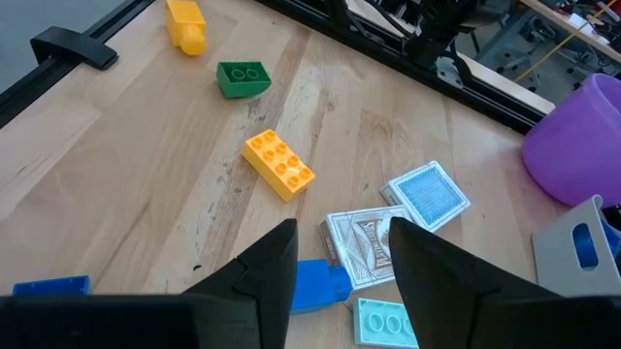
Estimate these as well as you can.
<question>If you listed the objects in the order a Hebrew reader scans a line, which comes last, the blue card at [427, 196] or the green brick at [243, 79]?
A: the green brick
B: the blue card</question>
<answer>A: the green brick</answer>
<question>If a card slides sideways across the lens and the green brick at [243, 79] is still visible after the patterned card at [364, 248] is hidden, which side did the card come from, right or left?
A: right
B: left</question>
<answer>A: right</answer>
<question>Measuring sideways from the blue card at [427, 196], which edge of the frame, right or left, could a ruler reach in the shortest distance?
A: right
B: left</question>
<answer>A: right</answer>
